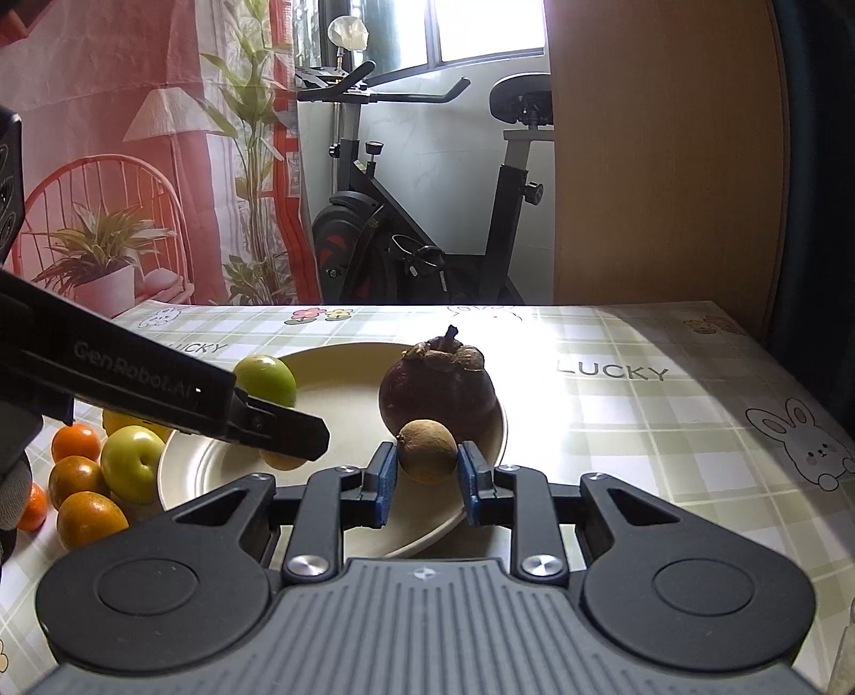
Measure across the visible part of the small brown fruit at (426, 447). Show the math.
True size ≈ 2.4 cm
Endpoints: (426, 419), (426, 483)
Size in the image = 483 - 419 = 64 px
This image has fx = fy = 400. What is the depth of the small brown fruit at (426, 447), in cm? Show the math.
Depth = focal length * true size / size in the image = 400 * 2.4 / 64 = 15.0 cm
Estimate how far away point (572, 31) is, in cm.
35.8
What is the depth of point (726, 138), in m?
0.30
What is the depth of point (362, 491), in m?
0.10
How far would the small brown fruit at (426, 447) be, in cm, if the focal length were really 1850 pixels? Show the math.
Depth = focal length * true size / size in the image = 1850 * 2.4 / 64 = 69.4 cm
